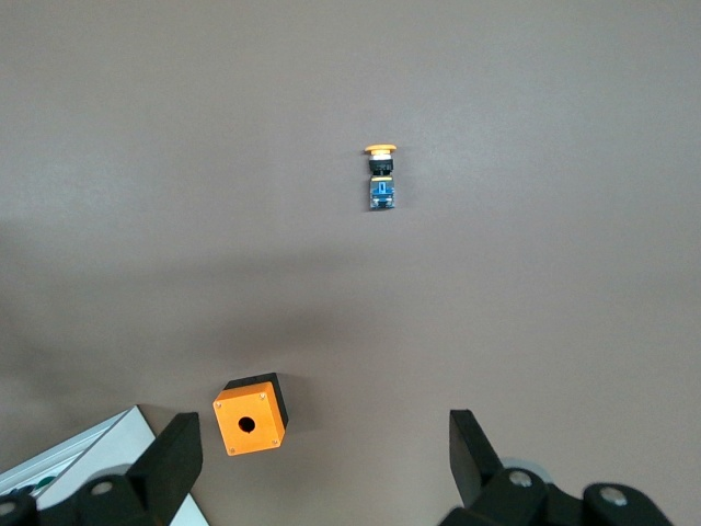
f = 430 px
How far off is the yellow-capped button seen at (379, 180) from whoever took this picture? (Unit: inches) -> It's about 20.3 inches away.
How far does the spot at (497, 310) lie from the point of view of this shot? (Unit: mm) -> Close to 573 millimeters.
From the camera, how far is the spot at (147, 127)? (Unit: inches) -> Around 21.6 inches.
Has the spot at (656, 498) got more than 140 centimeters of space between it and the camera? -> no
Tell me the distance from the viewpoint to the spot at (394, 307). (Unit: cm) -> Close to 57.7 centimeters.
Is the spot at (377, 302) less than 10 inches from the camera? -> no
